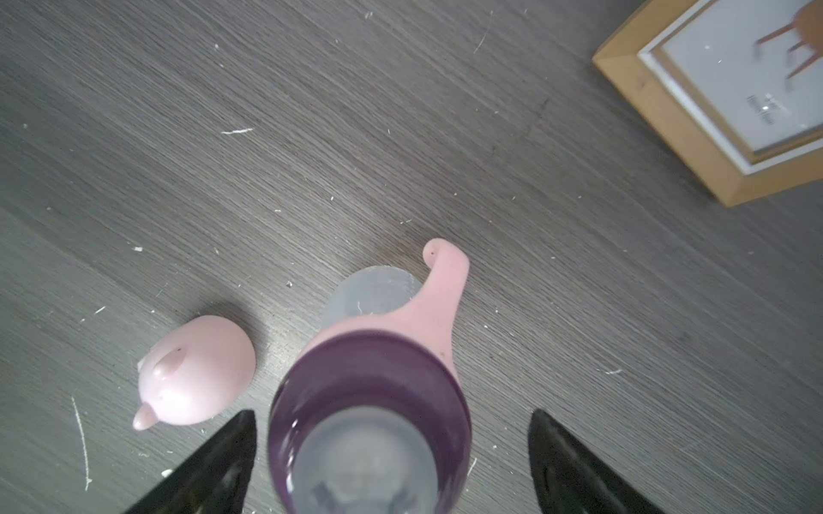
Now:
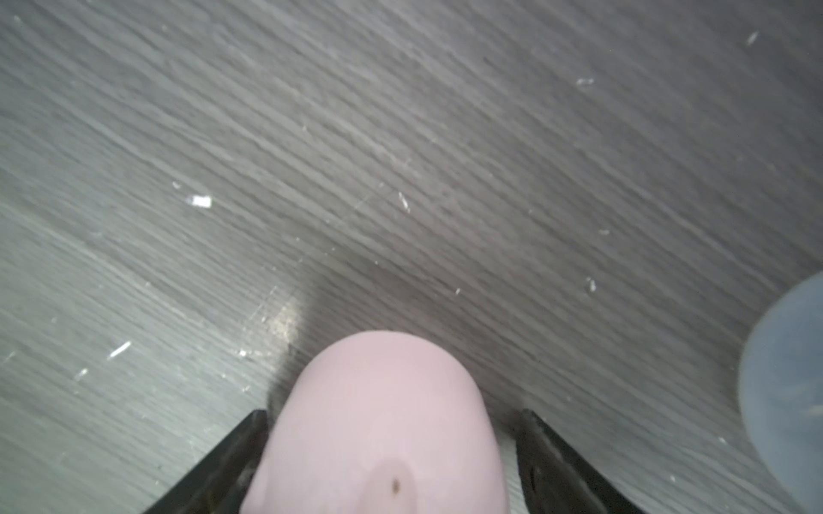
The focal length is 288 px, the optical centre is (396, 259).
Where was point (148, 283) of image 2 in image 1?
[115, 281]
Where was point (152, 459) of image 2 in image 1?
[110, 360]
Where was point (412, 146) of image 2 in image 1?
[218, 232]
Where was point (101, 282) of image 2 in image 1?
[95, 281]
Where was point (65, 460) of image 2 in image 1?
[69, 361]
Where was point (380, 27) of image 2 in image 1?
[205, 192]
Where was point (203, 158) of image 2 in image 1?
[140, 234]
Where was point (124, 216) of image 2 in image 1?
[107, 254]
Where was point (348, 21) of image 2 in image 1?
[193, 190]
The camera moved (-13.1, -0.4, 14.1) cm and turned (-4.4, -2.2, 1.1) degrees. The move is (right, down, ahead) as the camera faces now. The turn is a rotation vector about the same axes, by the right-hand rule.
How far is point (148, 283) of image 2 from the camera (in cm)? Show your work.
In image 1: (115, 281)
Lens distortion: small
Without the rotation = (115, 281) rotated by (4.4, 2.2, -1.1) degrees = (137, 264)
Disparity in y = 264 - 283 = -19 px
Pixels from centre = 264 - 259 = 5 px
Depth = (focal length * move down - pixels from centre * move ahead) / disparity = (288 * (-0.4) - 5 * 14.1) / (-19) = (-115.2 - 70.5) / (-19) = -185.7 / (-19) = 9.8 cm
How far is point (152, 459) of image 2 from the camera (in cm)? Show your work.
In image 1: (110, 360)
Lens distortion: small, but non-square pixels can throw off triangulation
Estimated depth: about 10.1 cm
